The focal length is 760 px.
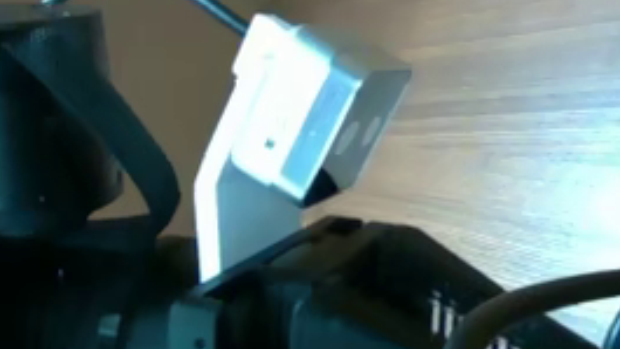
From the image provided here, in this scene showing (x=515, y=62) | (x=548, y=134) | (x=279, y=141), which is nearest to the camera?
(x=279, y=141)

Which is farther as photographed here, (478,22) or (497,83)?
(478,22)

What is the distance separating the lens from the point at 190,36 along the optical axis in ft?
3.055

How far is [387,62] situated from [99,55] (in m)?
0.090

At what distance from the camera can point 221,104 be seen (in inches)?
37.68

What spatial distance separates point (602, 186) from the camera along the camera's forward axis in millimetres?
482

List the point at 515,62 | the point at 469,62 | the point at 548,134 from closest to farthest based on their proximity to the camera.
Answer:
1. the point at 548,134
2. the point at 515,62
3. the point at 469,62

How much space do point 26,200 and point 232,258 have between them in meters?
0.068

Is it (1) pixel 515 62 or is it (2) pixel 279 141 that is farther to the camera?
(1) pixel 515 62

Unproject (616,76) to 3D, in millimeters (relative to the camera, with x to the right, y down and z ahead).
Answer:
(213, -69, 501)

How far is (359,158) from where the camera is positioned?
0.215 metres

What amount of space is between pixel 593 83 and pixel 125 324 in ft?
1.305

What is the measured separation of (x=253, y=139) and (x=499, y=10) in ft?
1.555

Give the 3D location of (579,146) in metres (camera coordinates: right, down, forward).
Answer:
(0.189, -0.020, 0.509)

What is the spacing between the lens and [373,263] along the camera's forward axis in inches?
9.33

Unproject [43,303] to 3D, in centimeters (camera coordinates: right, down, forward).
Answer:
(-7.7, 3.9, 24.3)

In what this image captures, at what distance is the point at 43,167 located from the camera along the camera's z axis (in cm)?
23.8

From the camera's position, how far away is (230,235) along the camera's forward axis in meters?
0.208

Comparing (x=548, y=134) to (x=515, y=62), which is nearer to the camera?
(x=548, y=134)

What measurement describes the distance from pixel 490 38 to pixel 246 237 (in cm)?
46.4

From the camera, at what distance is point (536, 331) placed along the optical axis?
8.47 inches

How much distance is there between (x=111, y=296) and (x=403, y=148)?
46.1 cm

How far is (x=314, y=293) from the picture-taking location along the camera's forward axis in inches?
7.50
